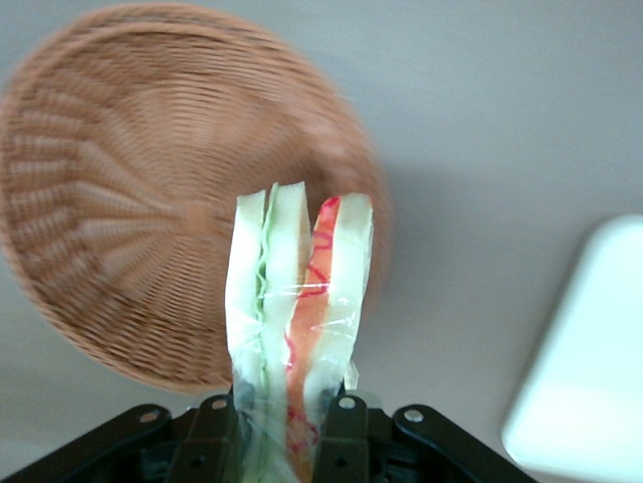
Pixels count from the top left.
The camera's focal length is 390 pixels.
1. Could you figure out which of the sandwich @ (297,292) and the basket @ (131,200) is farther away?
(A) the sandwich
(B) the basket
(B) the basket
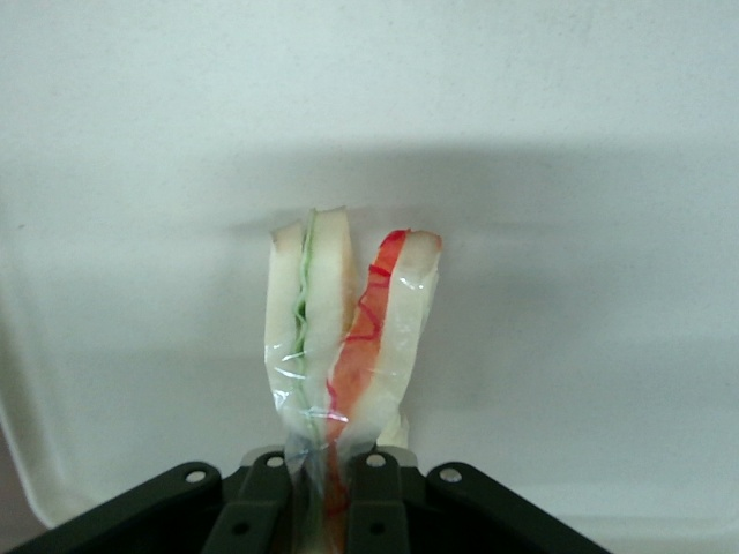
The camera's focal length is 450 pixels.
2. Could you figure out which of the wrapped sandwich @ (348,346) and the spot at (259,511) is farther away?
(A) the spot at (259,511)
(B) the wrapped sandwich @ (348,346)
(B) the wrapped sandwich @ (348,346)
